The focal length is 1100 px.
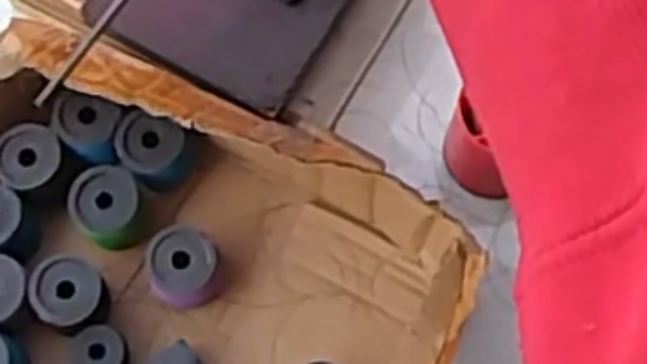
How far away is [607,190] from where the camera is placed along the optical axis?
17.8 centimetres

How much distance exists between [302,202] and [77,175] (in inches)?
5.93

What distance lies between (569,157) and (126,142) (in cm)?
54.4

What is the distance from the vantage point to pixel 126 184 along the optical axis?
2.293 feet

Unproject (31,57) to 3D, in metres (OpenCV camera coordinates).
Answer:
(-0.173, -0.074, 0.643)

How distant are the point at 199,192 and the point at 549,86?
1.873ft

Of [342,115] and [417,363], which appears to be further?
[342,115]

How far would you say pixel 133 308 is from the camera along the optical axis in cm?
72.2

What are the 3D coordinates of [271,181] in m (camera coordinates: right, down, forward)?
(-0.035, -0.001, 0.745)

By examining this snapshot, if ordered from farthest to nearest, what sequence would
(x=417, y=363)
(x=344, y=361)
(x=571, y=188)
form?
(x=344, y=361) > (x=417, y=363) > (x=571, y=188)

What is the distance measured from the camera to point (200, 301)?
714 millimetres

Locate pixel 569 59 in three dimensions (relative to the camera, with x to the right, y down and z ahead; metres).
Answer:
(0.040, -0.020, 0.180)

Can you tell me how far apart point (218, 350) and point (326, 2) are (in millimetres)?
237

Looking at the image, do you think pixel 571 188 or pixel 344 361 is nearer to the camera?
pixel 571 188

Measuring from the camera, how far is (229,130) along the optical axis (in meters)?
0.63

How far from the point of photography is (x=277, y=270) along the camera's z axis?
28.72 inches

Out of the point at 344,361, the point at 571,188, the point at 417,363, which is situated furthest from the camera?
the point at 344,361

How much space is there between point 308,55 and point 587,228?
1.754 ft

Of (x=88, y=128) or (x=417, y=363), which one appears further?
(x=88, y=128)

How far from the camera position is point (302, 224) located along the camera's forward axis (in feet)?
2.42

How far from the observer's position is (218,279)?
0.72m

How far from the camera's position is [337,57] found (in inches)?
30.79
